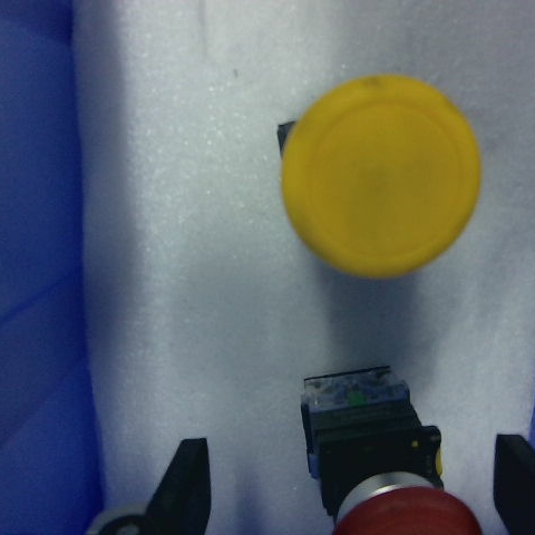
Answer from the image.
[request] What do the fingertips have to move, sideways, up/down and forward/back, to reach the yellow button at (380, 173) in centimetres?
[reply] 0.1 cm to the right, then 8.2 cm up, then 5.8 cm back.
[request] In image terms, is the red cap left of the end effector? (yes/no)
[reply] No.
